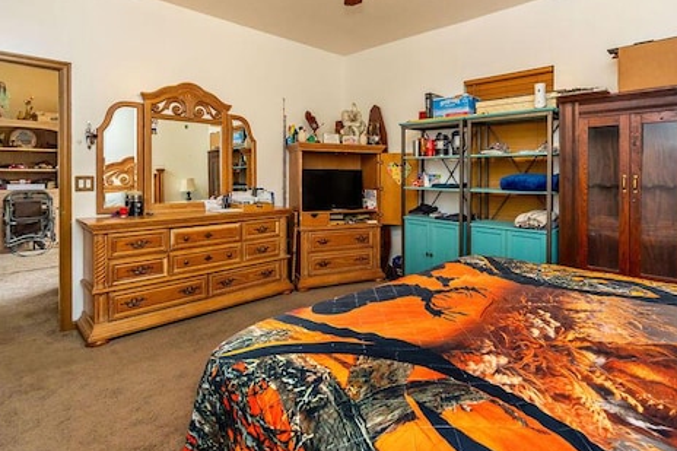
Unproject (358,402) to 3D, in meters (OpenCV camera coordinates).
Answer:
(0.05, 0.40, 0.93)

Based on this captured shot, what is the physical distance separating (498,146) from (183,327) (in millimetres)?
3036

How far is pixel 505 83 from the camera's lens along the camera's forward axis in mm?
3604

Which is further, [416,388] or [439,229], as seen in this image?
[439,229]

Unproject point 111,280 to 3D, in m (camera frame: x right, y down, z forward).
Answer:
(-1.63, 0.39, 3.10)

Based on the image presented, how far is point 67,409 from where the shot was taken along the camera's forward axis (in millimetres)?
2235

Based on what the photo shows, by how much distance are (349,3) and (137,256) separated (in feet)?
7.81

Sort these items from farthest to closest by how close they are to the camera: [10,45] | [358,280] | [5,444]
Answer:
1. [358,280]
2. [10,45]
3. [5,444]

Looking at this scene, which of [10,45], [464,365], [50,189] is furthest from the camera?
[50,189]

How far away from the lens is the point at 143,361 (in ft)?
9.07

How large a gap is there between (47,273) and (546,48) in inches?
236

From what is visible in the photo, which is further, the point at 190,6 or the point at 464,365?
the point at 190,6

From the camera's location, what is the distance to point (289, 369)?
1.10 metres

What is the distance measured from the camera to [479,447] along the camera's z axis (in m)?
0.76

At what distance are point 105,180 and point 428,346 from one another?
328 cm

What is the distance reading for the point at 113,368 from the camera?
268 cm

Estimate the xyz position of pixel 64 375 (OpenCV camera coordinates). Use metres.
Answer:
(-1.61, 0.89, 2.60)

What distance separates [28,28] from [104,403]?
8.84 ft

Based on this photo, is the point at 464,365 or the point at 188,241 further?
the point at 188,241

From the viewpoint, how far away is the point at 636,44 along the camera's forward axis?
8.22 ft

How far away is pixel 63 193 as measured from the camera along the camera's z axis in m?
3.36

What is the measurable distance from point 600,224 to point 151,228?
131 inches

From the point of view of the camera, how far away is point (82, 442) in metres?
1.97
